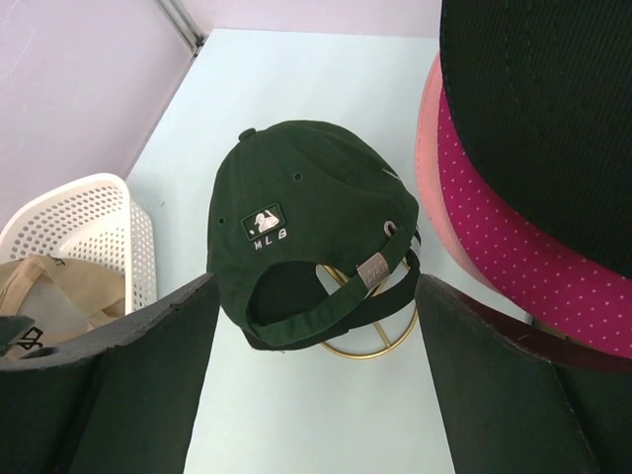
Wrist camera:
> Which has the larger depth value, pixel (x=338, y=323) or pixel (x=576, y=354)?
pixel (x=338, y=323)
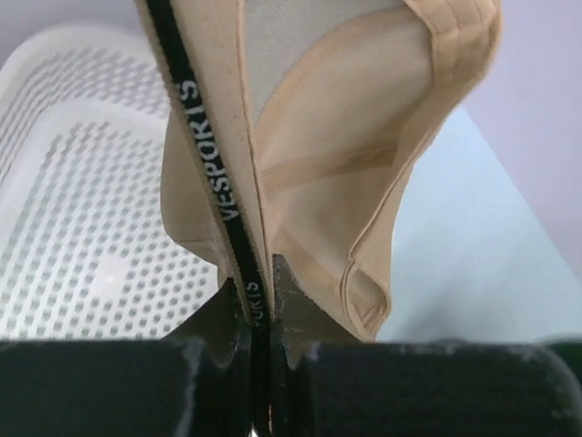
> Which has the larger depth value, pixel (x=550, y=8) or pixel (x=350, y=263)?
pixel (x=550, y=8)
